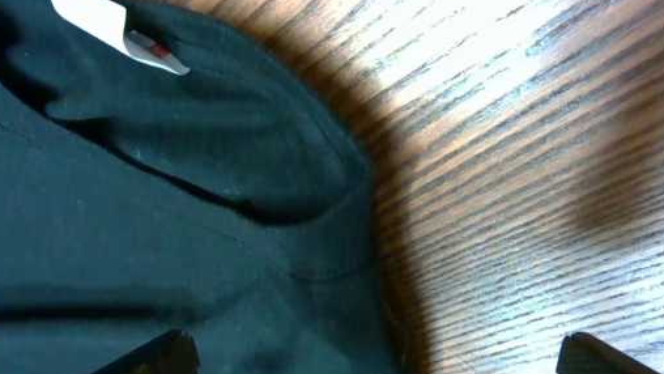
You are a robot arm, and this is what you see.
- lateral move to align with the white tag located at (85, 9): 9 centimeters left
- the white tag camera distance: 13 centimeters
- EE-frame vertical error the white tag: 7 centimeters up
